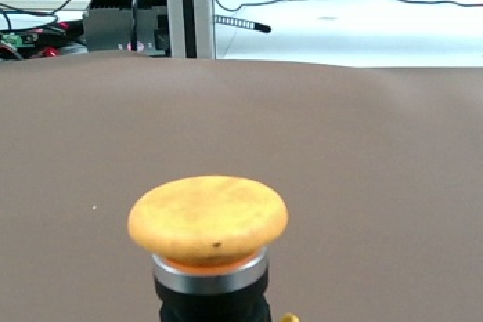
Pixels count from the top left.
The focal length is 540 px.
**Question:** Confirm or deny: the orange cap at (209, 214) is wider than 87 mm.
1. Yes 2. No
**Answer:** 2. No

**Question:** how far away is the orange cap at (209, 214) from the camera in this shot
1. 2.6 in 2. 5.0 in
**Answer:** 2. 5.0 in

